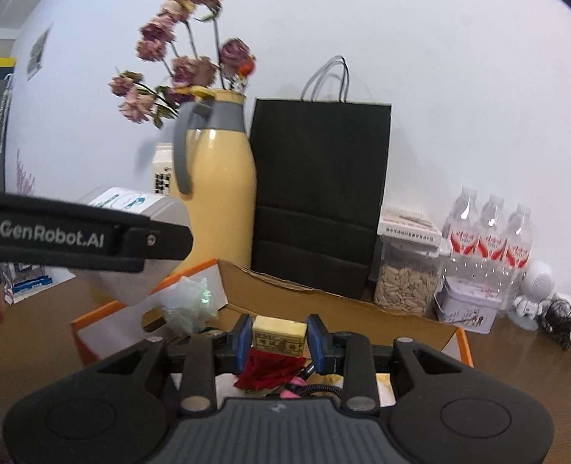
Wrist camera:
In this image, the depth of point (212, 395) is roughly 5.6cm.
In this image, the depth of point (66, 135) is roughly 92.4cm.
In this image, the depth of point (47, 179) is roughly 106.6cm.
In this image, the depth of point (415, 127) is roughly 48.0cm.
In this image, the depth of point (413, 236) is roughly 37.4cm.
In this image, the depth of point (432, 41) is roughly 41.8cm.
